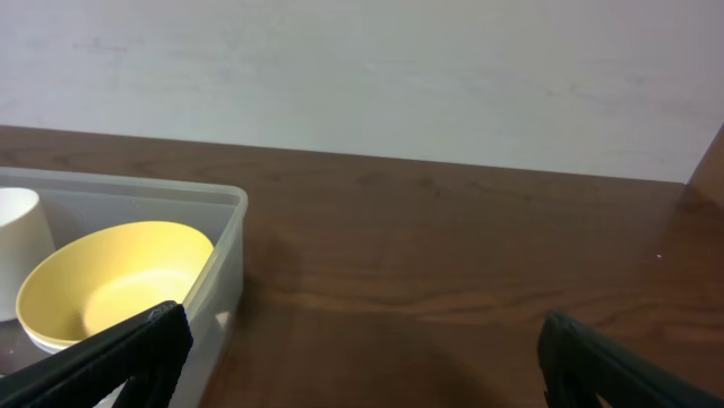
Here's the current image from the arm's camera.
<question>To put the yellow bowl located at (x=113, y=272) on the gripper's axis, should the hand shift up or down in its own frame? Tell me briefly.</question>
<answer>It's down.</answer>
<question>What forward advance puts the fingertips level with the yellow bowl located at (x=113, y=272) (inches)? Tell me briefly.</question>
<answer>Estimated 6.3 in.</answer>
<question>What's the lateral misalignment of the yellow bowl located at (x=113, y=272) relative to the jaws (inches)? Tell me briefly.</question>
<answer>It's 7.5 in to the left.</answer>
